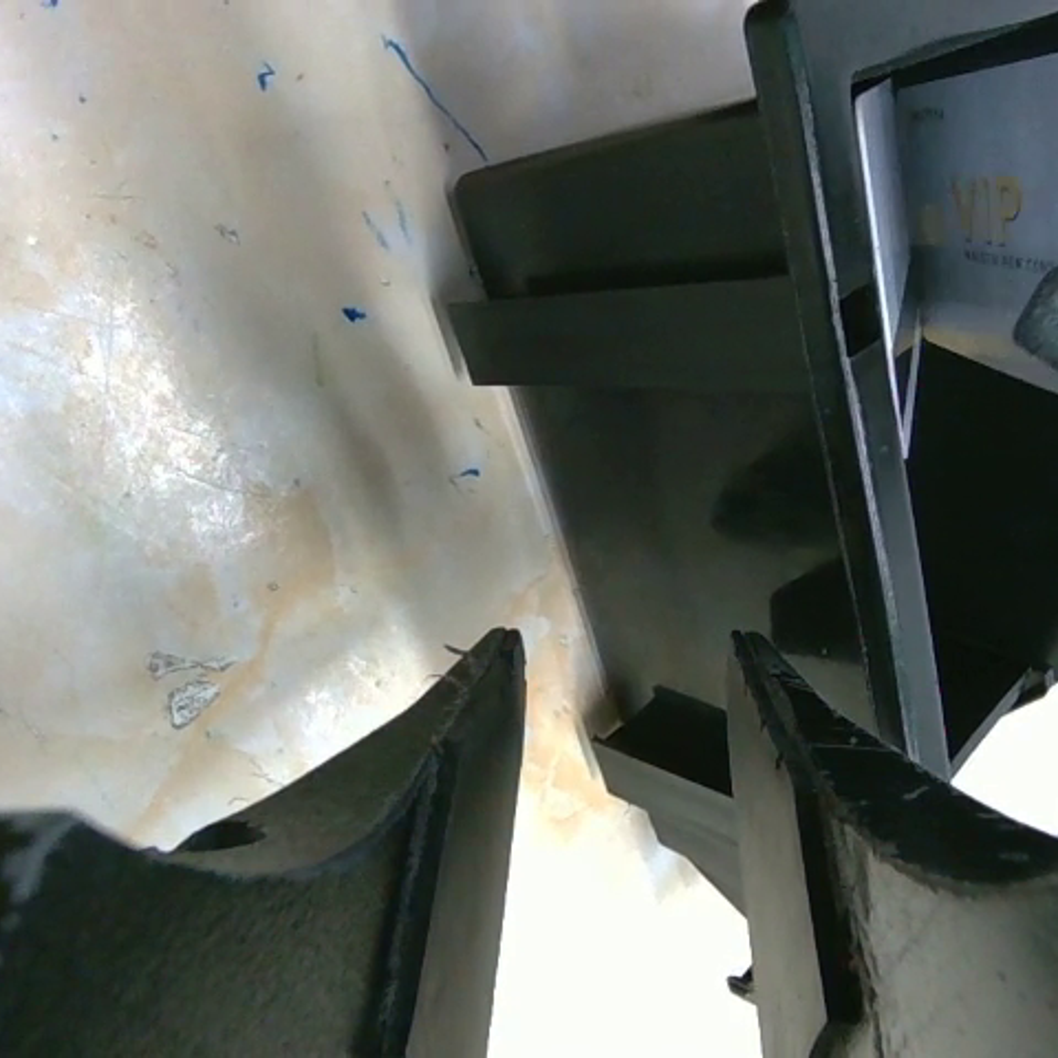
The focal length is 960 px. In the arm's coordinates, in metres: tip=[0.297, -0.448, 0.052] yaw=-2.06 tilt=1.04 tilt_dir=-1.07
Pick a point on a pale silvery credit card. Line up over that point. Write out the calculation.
Pale silvery credit card: at (1032, 137)
Spot straight below the gripper: (487, 623)
Error right in the image ≈ 0.087 m
Error up in the image ≈ 0.094 m
Image right, in the arm's axes = (cos(yaw), sin(yaw)) = (cos(-2.06), sin(-2.06)) = (-0.470, -0.883)
Image up, in the arm's axes = (-sin(yaw), cos(yaw)) = (0.883, -0.470)
Move = error right * image right + error up * image up = 0.087 * (-0.470, -0.883) + 0.094 * (0.883, -0.470) = (0.042, -0.121) m
Target = tip + move = (0.297, -0.448) + (0.042, -0.121) = (0.339, -0.569) m
Distance to move = sqrt(0.042^2 + (-0.121)^2) = 0.128 m
Lined up to begin with (within 0.02 m)? 0.128 >= 0.02, so no
